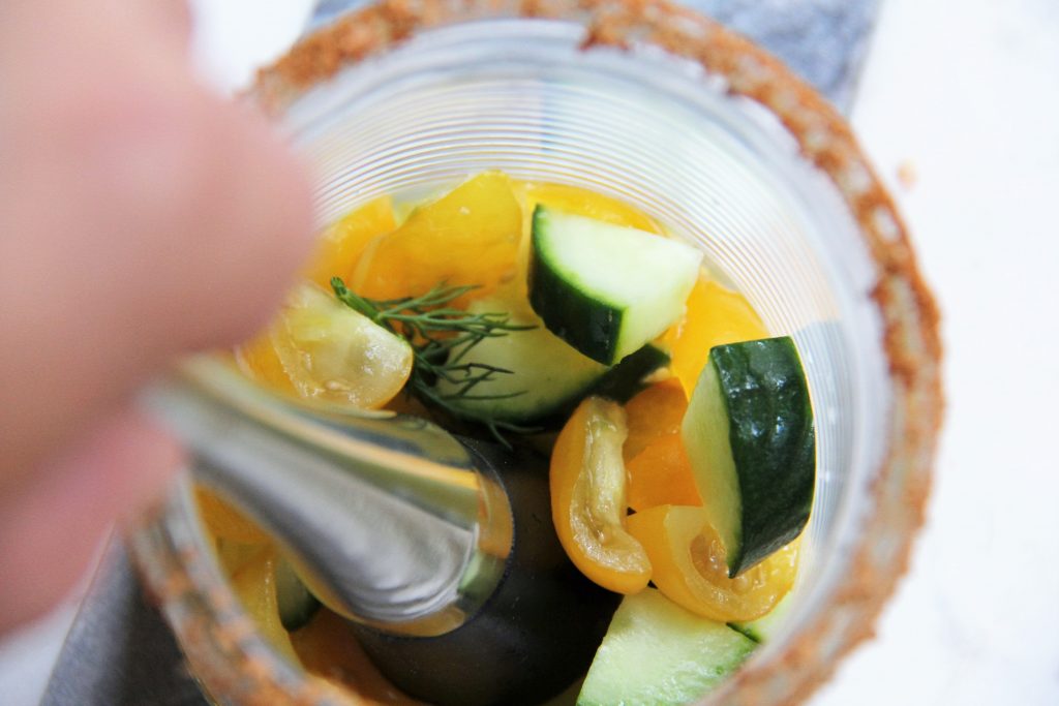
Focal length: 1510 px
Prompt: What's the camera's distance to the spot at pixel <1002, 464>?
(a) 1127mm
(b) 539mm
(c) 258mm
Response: c

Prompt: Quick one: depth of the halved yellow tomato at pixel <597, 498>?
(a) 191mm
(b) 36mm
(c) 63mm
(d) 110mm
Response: a

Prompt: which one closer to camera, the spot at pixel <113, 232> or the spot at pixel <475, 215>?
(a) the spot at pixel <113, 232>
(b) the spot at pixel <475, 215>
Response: a

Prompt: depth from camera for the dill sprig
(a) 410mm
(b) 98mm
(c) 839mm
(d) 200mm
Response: d

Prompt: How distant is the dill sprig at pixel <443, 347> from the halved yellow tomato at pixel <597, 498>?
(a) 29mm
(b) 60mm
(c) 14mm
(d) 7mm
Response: a

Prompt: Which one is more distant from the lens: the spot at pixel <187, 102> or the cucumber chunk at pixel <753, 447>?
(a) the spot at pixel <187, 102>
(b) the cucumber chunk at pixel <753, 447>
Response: b

